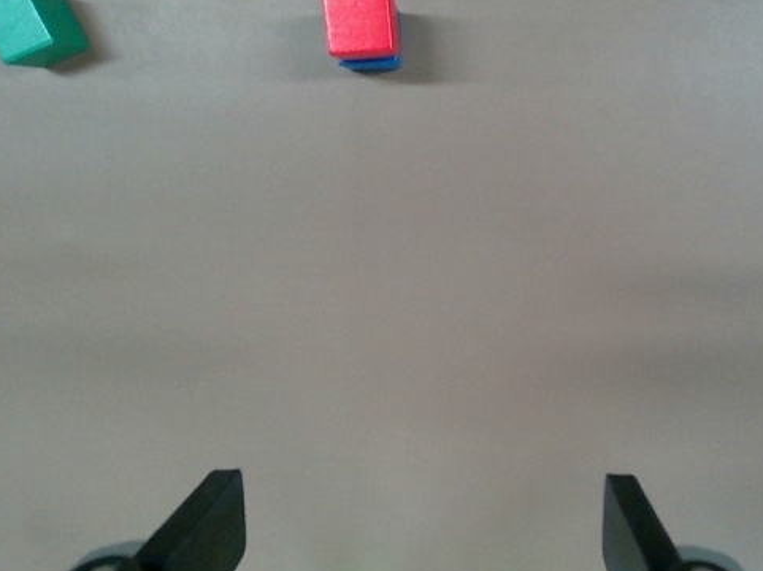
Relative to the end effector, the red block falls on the left.
